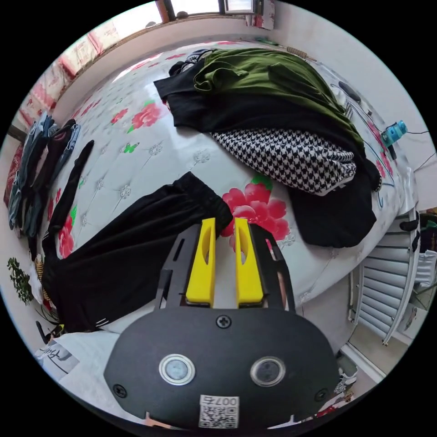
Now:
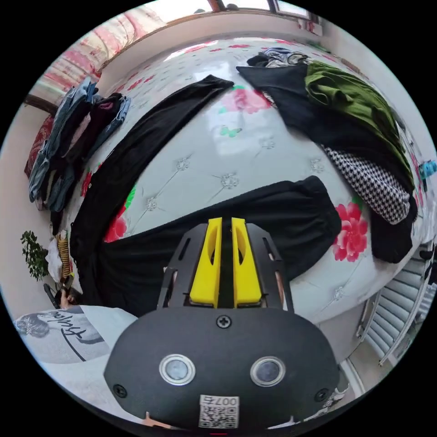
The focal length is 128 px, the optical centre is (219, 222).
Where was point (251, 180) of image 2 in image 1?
[139, 187]
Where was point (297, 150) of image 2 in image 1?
[181, 148]
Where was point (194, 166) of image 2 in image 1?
[105, 185]
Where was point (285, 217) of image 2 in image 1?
[161, 215]
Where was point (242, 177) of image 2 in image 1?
[133, 186]
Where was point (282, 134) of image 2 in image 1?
[170, 136]
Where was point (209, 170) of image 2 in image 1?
[113, 185]
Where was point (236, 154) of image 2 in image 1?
[131, 168]
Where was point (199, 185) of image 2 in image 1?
[107, 200]
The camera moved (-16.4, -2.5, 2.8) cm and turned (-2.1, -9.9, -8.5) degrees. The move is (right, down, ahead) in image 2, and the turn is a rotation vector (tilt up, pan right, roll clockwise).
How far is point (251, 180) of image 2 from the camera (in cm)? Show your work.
Match in image 1: (139, 187)
Lens distortion: too large to triangulate
Depth ≈ 21.4 cm
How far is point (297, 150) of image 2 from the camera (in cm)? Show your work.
Match in image 1: (181, 148)
Lens distortion: too large to triangulate
Depth ≈ 20.0 cm
